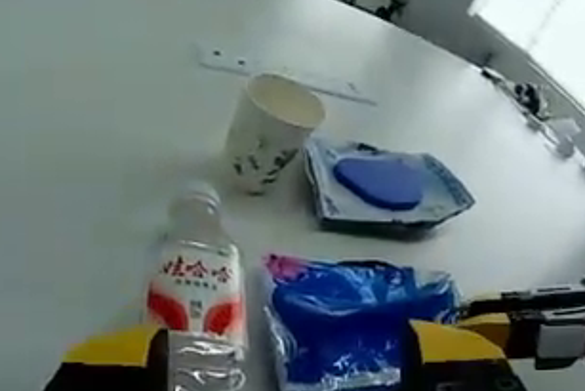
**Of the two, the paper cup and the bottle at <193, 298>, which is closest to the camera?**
the bottle

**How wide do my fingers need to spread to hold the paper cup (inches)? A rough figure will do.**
2 inches

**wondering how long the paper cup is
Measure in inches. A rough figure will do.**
4 inches

